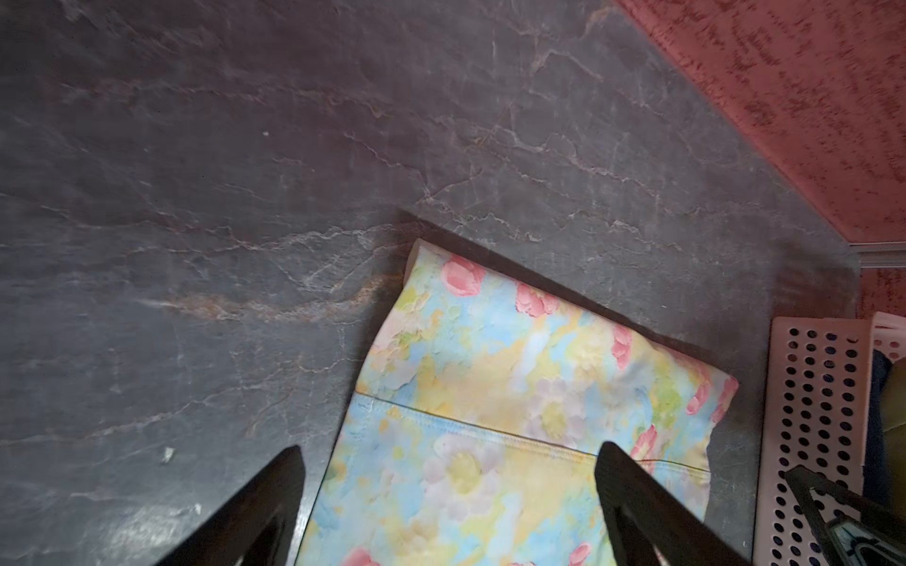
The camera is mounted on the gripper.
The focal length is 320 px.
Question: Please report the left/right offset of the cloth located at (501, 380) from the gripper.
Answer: Right: 1.4 inches

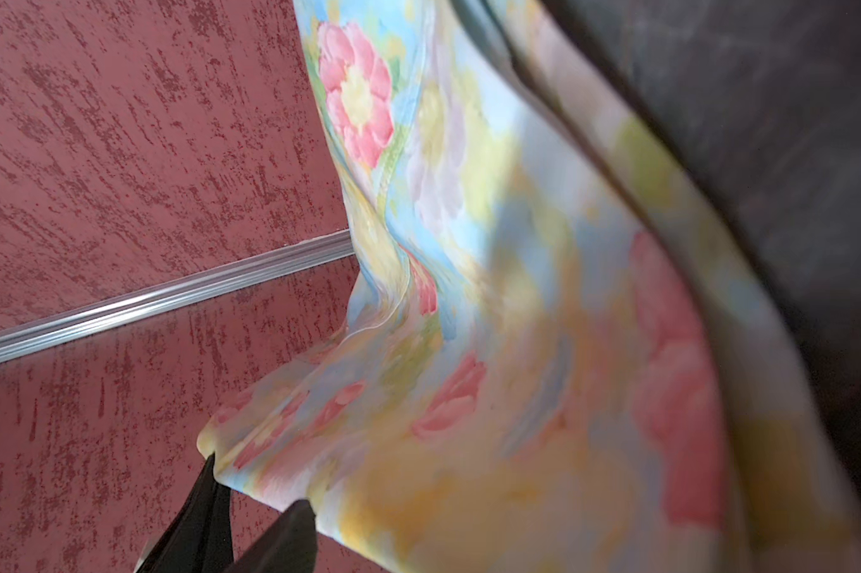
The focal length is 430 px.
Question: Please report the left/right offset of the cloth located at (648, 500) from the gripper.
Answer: Right: 1.0 inches

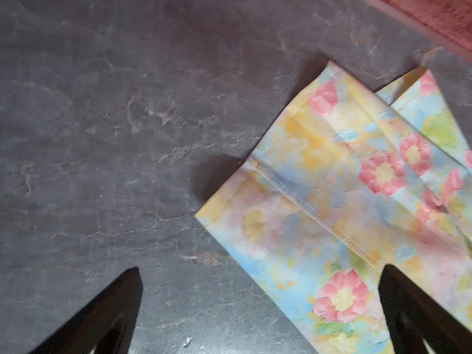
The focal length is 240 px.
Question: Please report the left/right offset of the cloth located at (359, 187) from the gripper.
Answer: Right: 4.1 inches

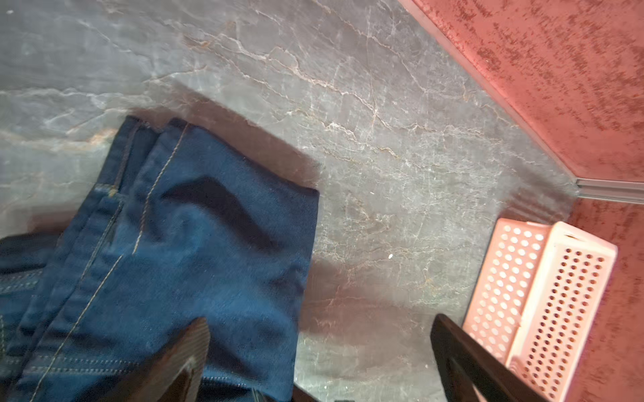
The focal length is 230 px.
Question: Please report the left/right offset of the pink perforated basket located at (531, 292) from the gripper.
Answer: Right: 12.7 inches

